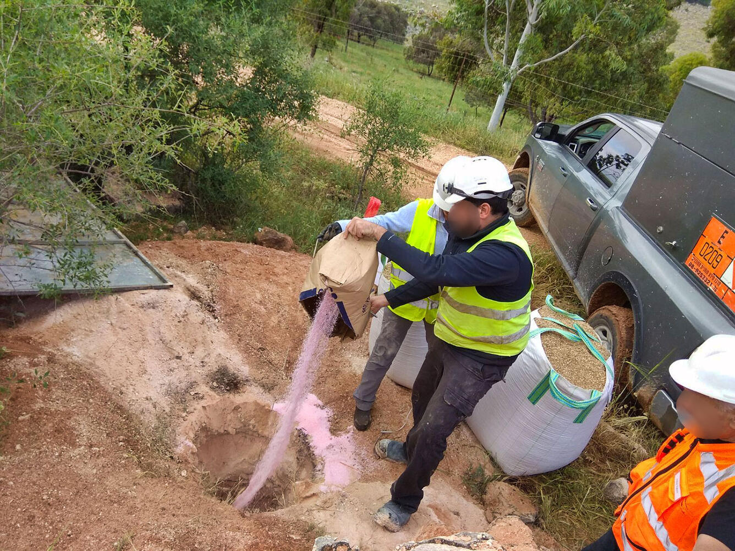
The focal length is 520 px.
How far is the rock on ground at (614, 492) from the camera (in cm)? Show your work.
Edges: (618, 478), (618, 504)
True size ≈ 16.9 cm
Apparent size = 504 - 478 = 26 px
Distance from the camera = focal length × true size / apparent size = 520 × 16.9 / 26 = 338.0 cm
